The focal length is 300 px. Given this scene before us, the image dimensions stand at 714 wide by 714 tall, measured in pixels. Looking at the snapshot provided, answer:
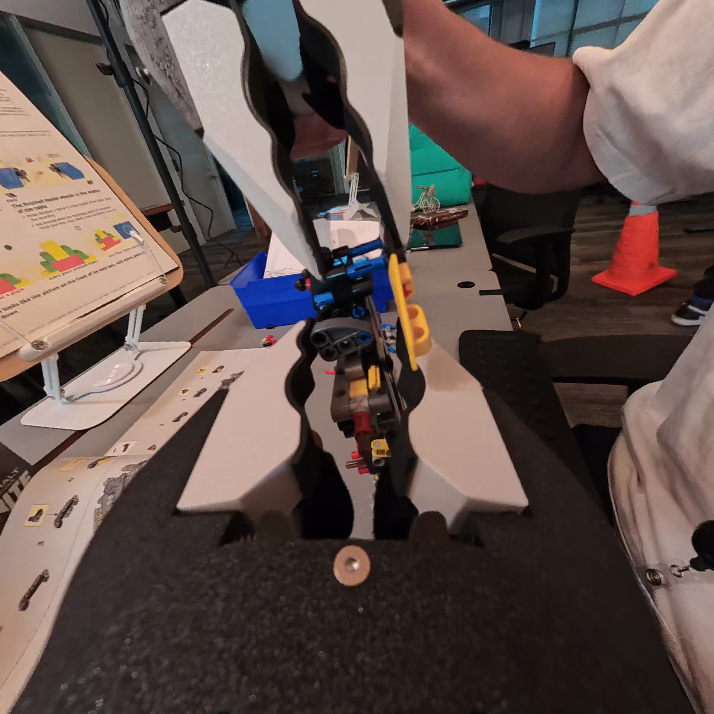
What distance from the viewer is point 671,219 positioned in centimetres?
273.7

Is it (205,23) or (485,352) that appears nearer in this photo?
(205,23)

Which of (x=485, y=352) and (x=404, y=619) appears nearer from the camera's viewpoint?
(x=404, y=619)

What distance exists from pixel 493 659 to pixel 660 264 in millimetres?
2966

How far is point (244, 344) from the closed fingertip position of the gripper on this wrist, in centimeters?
45.5

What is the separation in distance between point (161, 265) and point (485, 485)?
1.983ft

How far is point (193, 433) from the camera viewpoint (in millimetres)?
79

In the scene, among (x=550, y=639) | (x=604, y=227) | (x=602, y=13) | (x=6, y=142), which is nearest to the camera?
(x=550, y=639)

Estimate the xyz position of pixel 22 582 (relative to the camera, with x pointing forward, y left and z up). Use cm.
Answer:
(24.9, 27.8, -18.7)

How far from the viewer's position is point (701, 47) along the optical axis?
199mm

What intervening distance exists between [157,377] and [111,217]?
26.1cm

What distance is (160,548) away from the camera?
5.5cm

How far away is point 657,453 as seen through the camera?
0.845ft

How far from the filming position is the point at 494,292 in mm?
573

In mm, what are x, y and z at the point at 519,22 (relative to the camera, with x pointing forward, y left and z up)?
(4824, -2620, 5381)

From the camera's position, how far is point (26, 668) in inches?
8.26

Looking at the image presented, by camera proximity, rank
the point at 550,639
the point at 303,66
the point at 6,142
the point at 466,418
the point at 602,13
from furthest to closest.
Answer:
the point at 602,13
the point at 6,142
the point at 303,66
the point at 466,418
the point at 550,639

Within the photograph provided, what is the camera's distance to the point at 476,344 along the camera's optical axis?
1.372 ft

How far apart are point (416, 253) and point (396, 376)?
0.544 m

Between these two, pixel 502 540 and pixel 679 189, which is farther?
pixel 679 189

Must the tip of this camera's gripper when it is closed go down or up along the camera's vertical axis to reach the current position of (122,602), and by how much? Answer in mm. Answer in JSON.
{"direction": "down", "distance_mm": 54}

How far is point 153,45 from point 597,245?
3308 millimetres

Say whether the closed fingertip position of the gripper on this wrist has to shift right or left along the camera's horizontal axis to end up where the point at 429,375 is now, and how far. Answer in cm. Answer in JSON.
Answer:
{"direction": "right", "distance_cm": 2.4}

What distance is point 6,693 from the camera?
20.2 centimetres

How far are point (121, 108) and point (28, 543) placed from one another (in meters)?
5.576

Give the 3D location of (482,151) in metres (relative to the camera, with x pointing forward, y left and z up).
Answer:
(0.266, -0.111, 0.182)

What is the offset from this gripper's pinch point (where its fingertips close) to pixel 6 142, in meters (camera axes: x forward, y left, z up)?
(0.237, 0.457, 0.265)
